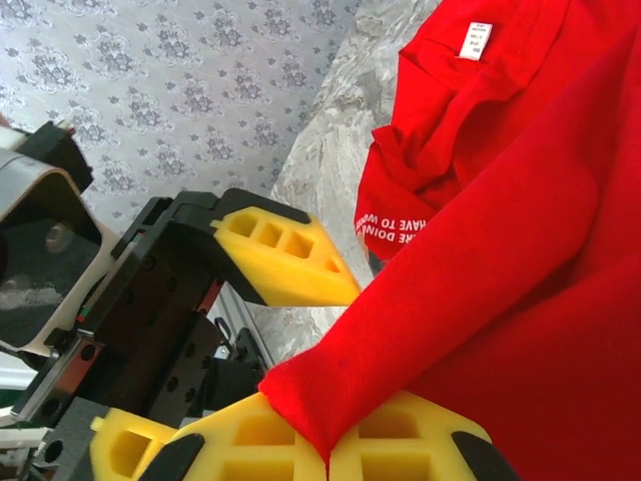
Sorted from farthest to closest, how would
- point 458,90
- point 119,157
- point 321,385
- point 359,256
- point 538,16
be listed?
1. point 119,157
2. point 359,256
3. point 458,90
4. point 538,16
5. point 321,385

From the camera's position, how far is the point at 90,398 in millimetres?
139

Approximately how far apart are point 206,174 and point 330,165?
265mm

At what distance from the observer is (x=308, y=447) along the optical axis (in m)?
0.060

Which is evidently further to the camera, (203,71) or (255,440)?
(203,71)

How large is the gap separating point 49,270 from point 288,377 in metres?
0.093

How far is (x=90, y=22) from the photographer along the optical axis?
1.801ft

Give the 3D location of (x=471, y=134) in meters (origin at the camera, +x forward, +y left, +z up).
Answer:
(0.316, -0.121, 0.086)

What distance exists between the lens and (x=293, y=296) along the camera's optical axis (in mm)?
171

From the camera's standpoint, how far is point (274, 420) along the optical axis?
0.235ft

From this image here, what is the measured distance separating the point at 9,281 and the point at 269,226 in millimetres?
86

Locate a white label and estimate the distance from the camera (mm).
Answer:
(475, 41), 364 mm

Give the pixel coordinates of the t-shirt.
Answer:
(521, 251)

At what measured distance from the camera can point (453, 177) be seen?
0.332 metres

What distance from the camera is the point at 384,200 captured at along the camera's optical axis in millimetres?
386

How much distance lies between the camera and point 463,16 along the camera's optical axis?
384mm

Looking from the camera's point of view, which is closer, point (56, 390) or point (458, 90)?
point (56, 390)

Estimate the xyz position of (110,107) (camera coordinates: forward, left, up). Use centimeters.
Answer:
(59.5, 32.4, 20.4)

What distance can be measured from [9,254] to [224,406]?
0.402 meters
